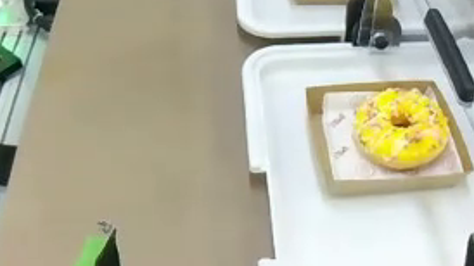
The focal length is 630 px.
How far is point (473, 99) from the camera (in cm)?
40.0
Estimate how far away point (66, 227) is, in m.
0.55
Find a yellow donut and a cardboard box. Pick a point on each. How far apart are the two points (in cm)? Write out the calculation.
Yellow donut: at (403, 133), depth ≈ 58.7 cm
Cardboard box: at (338, 151), depth ≈ 61.3 cm
Offset across the image ≈ 6.3 cm
Depth offset = 61.3 - 58.7 = 2.6 cm
Straight-line distance = √(offset across the image² + depth offset²) = √(6.3² + 2.6²) = 6.8 cm
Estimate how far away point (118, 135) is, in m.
0.64
